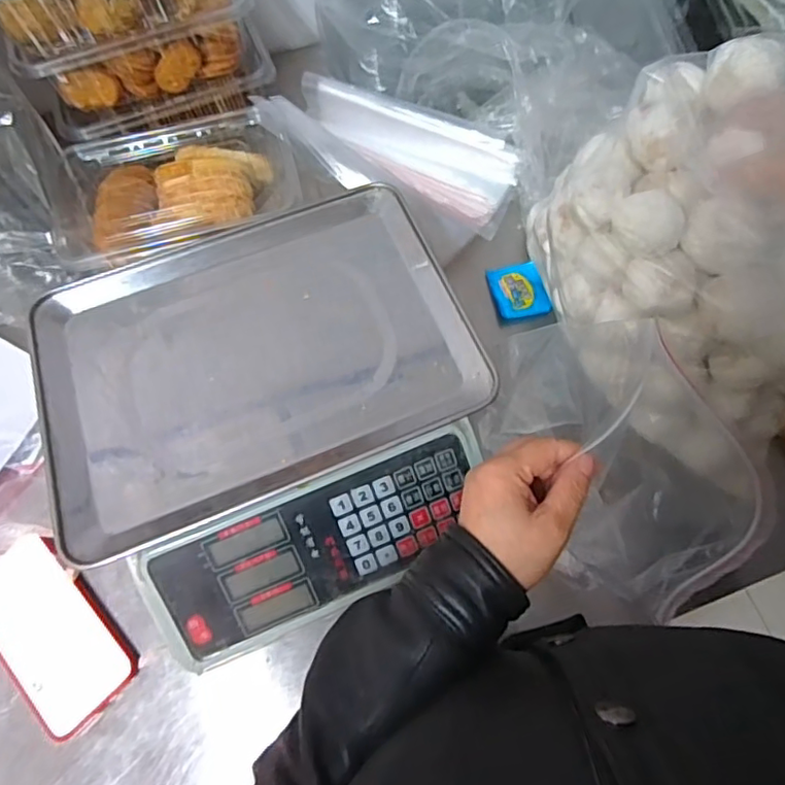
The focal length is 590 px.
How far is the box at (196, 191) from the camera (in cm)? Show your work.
Opposite edges: (79, 212), (296, 166)
True size ≈ 23.9 cm
Apparent size = sqrt((296 - 79)^2 + (212 - 166)^2) = 222 px
Depth = focal length * true size / apparent size = 590 * 23.9 / 222 = 63.5 cm
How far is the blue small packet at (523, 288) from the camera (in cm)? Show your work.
Opposite edges: (491, 299), (545, 287)
True size ≈ 5.9 cm
Apparent size = sqrt((545 - 491)^2 + (299 - 287)^2) = 55 px
Depth = focal length * true size / apparent size = 590 * 5.9 / 55 = 63.3 cm
